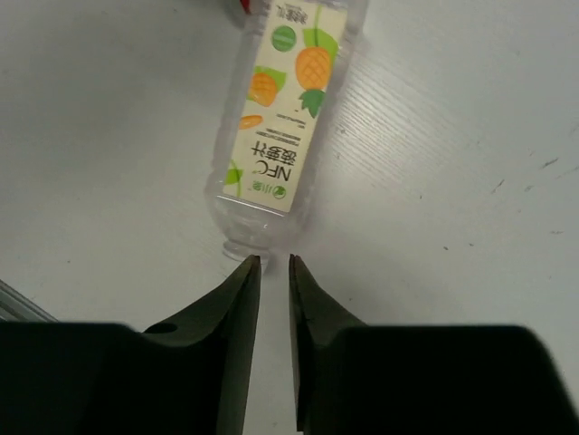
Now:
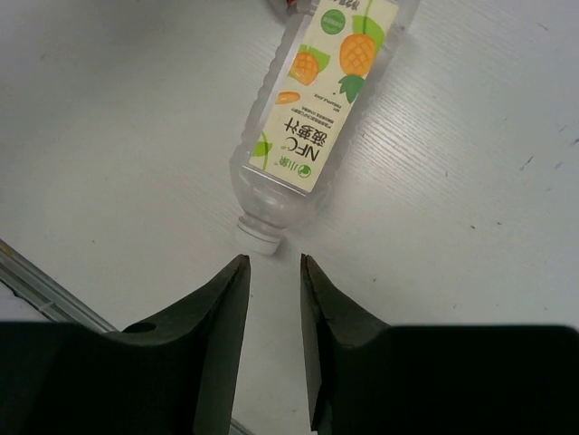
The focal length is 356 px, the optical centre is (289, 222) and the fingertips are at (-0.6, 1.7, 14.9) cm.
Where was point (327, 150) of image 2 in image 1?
[298, 168]
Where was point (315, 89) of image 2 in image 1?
[276, 109]
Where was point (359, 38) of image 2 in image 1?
[312, 51]
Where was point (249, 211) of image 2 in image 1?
[232, 238]
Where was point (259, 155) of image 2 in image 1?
[231, 183]
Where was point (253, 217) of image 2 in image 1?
[237, 243]
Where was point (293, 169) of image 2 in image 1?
[268, 192]
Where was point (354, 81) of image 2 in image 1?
[314, 95]
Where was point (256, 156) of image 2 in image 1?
[229, 184]
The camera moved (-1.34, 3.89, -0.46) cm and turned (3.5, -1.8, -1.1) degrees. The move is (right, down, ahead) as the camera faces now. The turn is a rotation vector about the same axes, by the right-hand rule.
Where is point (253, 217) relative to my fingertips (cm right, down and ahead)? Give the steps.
In image 1: (237, 243)
Lens distortion: small
Without the rotation = (237, 243) rotated by (-3.5, 1.8, 1.1) degrees = (248, 264)
Shift in y = 264 - 217 = 47 px
Pixels from centre = 264 - 222 = 42 px
Depth = (focal length * move down - pixels from centre * move ahead) / shift = (356 * 3.89 - 42 * (-0.46)) / 47 = (1384.84 - (-19.32)) / 47 = 1404.16 / 47 = 29.9 cm
Right of the camera = (x - centre x) * depth / focal length = (253 - 289) * 29.9 / 356 = -3.0 cm
Down from the camera = (y - centre y) * depth / focal length = (217 - 222) * 29.9 / 356 = -0.4 cm
From the fingertips = (right, down, depth) - fingertips = (-3.0, -0.4, 29.9) - (-0.6, 1.7, 14.9) = (-2.4, -2.1, 15.0) cm
If I closed now, would that point be between the fingertips? no
